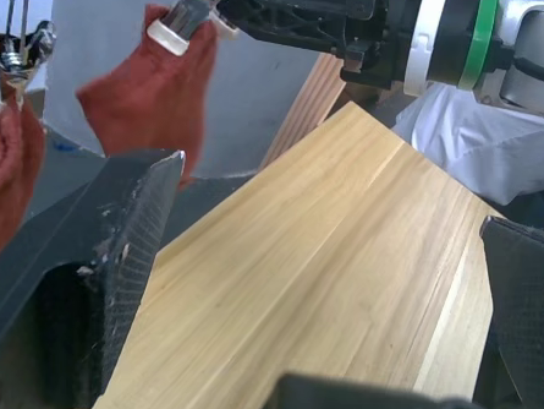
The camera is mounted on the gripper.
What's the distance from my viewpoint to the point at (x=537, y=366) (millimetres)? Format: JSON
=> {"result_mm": 81}
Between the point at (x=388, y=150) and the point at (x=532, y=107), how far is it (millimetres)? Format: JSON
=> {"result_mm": 384}
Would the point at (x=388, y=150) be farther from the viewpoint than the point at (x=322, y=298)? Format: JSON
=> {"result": true}
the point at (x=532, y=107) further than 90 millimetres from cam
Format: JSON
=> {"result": true}
